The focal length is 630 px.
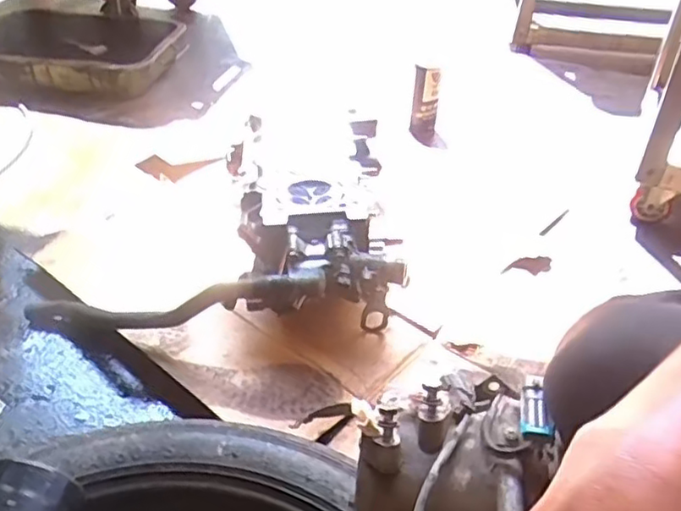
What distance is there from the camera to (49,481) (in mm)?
430

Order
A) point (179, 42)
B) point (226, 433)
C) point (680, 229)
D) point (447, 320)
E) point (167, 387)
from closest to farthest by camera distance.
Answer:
1. point (226, 433)
2. point (167, 387)
3. point (680, 229)
4. point (179, 42)
5. point (447, 320)

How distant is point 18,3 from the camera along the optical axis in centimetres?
218.9

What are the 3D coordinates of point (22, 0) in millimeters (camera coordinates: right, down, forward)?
(-1112, -891, 2210)

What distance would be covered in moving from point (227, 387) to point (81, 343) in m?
0.262

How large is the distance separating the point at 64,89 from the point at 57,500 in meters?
1.375

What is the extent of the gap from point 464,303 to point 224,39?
46.18 inches

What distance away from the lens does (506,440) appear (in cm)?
42.9

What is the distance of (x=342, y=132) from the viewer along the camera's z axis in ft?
3.296

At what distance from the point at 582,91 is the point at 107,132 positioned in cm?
142.4

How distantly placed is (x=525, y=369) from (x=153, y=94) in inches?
43.05

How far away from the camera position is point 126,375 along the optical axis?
0.881m

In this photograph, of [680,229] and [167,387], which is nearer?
[167,387]

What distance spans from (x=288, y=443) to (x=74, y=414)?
34.2 cm

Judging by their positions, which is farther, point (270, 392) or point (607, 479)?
point (270, 392)

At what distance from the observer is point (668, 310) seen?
404mm

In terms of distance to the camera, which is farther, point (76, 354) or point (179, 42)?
point (179, 42)

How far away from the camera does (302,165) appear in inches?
35.75

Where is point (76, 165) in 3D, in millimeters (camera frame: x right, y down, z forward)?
(-533, -182, 1278)

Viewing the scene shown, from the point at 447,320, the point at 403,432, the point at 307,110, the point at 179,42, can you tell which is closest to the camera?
the point at 403,432

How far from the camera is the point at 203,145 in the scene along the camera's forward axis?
49.38 inches

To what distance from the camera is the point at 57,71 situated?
153.6 cm

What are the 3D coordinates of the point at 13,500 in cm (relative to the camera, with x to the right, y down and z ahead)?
(-21.4, 16.1, 41.4)
